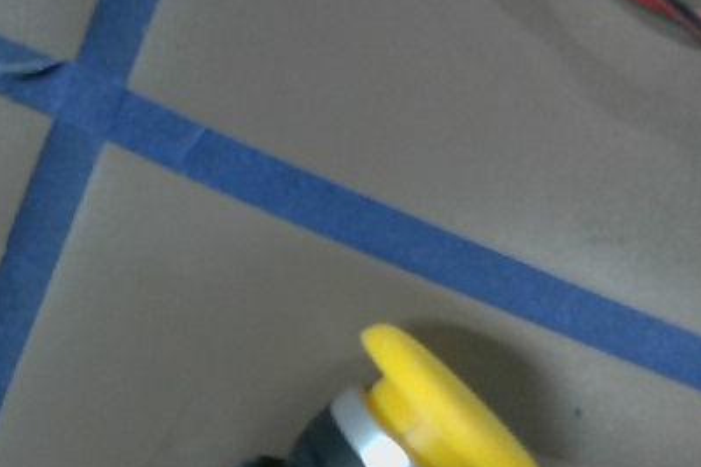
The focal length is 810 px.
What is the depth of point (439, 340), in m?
0.158
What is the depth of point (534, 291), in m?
0.157
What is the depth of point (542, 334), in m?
0.158
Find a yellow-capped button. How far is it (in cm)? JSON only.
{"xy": [423, 404], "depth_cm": 12.6}
